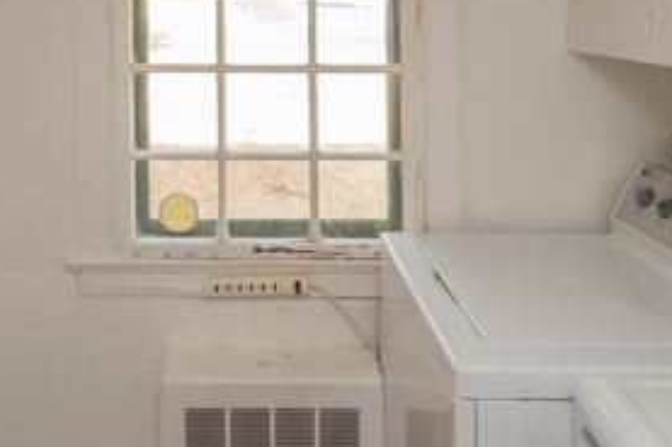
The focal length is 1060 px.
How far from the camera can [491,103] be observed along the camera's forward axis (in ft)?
9.03

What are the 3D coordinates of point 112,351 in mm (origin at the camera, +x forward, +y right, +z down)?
(2735, -586, 334)

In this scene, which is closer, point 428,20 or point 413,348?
point 413,348

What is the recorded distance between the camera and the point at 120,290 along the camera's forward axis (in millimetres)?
2722

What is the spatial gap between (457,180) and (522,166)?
17 centimetres

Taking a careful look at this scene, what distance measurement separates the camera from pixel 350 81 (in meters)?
2.84

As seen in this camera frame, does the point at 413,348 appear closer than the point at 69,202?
Yes

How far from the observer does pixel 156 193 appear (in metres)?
2.82

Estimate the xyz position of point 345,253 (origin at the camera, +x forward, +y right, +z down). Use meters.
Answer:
(2.77, 0.02, 0.08)

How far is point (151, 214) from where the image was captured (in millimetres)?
2820

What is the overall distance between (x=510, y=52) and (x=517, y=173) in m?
0.31

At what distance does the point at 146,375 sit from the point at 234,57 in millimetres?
872

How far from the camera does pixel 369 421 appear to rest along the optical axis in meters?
2.51

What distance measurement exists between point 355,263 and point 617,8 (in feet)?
2.94

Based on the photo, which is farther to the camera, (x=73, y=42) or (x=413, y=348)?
(x=73, y=42)

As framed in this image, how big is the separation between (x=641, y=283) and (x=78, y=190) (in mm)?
1402

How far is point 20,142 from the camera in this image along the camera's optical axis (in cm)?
269

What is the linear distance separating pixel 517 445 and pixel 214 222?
145 cm

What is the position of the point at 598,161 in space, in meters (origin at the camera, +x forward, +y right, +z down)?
(2.77, 0.66, -0.16)

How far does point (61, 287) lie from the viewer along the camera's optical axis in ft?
8.91

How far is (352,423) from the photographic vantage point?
98.8 inches
